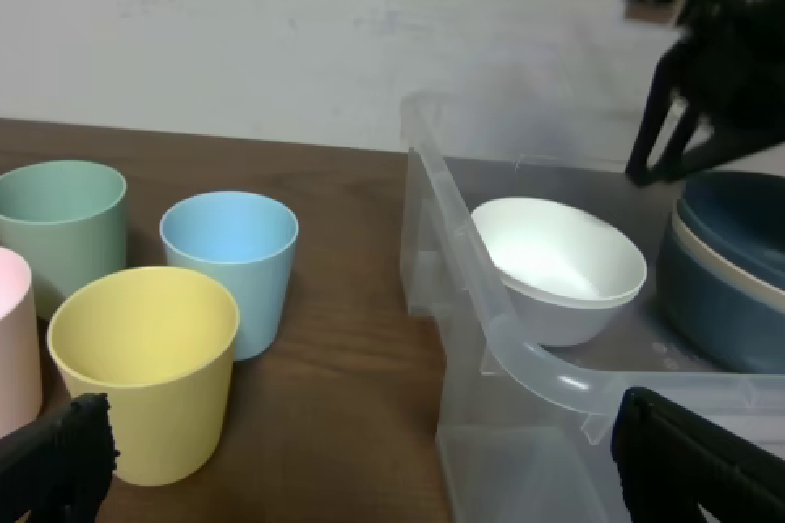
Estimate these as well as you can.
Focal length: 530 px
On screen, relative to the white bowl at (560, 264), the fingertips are lower.
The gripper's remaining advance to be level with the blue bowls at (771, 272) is 0.187 m.
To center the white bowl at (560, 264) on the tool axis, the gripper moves 0.157 m to the right and 0.124 m down.
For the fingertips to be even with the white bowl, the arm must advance 0.275 m.
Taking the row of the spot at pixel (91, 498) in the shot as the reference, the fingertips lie above it.
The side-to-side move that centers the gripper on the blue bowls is 0.240 m to the right.
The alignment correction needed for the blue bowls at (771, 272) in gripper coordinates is 0.240 m to the right and 0.079 m down.
